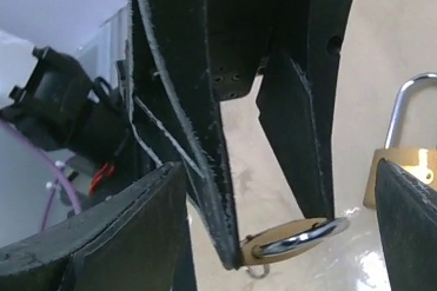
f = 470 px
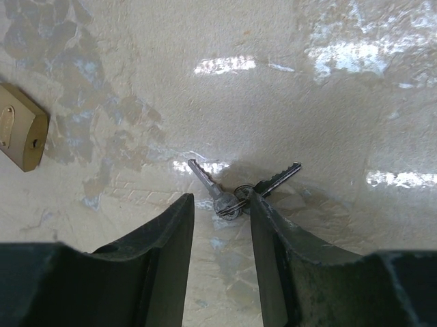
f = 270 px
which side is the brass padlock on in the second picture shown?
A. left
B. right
A. left
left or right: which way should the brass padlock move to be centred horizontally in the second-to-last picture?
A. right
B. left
B. left
